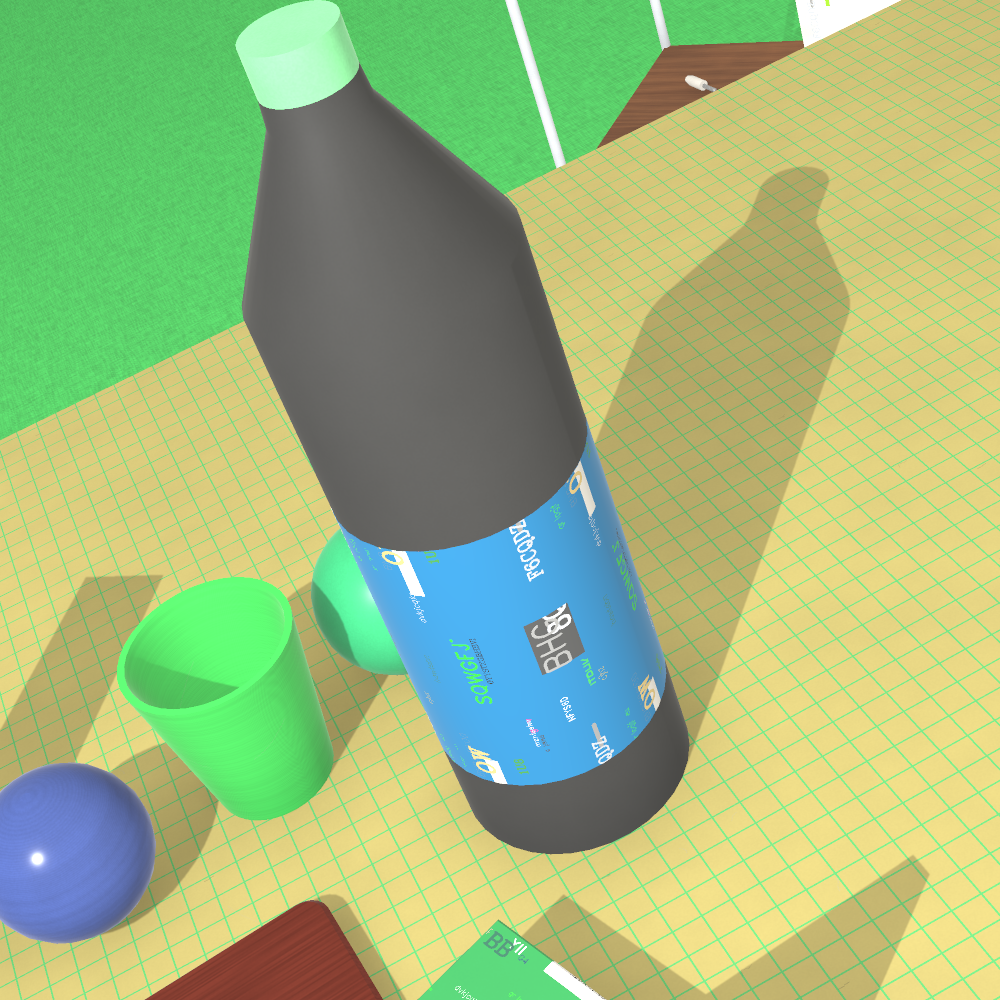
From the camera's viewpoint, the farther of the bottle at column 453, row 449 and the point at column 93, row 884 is the point at column 93, row 884.
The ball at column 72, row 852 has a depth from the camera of 63.8 centimetres.
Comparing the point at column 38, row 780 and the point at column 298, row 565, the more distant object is the point at column 298, row 565.
